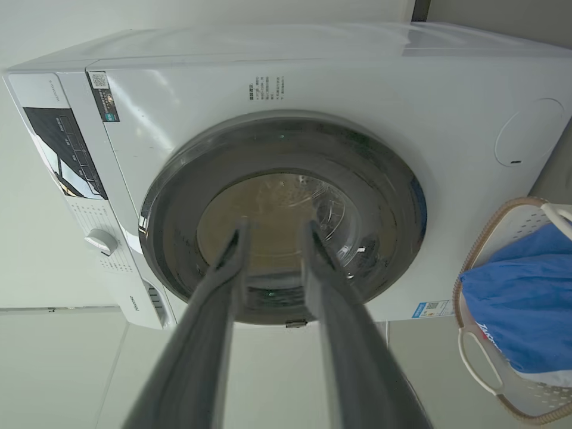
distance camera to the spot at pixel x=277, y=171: 0.44m
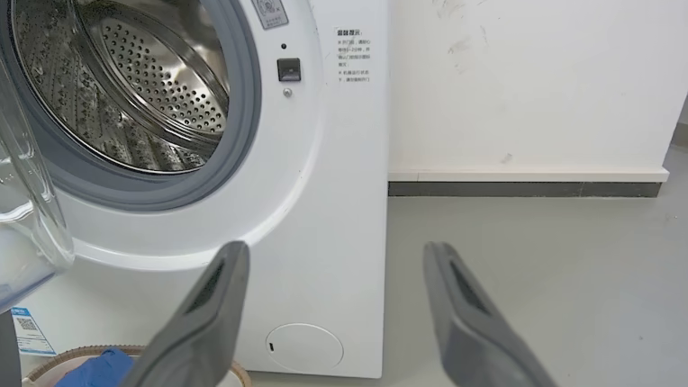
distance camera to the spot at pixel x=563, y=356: 0.72m
